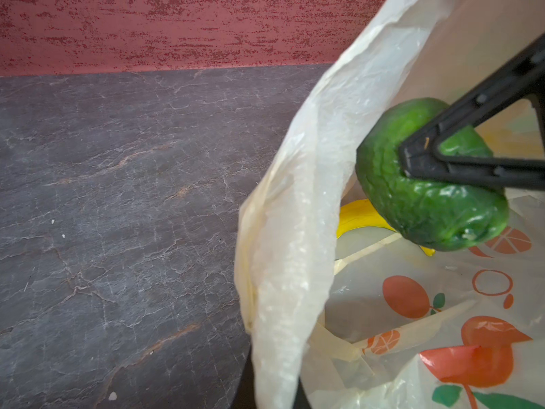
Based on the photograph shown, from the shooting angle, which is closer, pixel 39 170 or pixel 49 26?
pixel 39 170

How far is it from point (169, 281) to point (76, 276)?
10.0cm

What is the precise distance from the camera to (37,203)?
0.970 feet

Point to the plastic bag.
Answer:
(291, 219)

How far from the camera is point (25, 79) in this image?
45.6cm

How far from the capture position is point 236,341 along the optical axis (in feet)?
0.741

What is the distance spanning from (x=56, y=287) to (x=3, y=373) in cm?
7.1

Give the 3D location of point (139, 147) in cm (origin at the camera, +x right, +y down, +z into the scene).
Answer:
(-21.6, -8.6, 36.9)

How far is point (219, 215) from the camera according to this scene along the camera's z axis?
1.010 feet

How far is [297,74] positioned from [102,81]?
16.64 inches

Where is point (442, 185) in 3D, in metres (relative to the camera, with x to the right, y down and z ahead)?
(0.076, -0.008, 0.103)

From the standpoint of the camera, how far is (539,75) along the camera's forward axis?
74 mm

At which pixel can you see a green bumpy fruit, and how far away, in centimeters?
(415,209), 11.0 centimeters

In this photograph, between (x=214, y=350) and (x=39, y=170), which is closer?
(x=214, y=350)

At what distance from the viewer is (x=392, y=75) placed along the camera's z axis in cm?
10.5

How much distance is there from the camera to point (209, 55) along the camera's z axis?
0.541m

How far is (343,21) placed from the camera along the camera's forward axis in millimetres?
553

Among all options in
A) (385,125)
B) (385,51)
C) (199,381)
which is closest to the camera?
(385,51)

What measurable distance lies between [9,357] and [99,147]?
269 mm
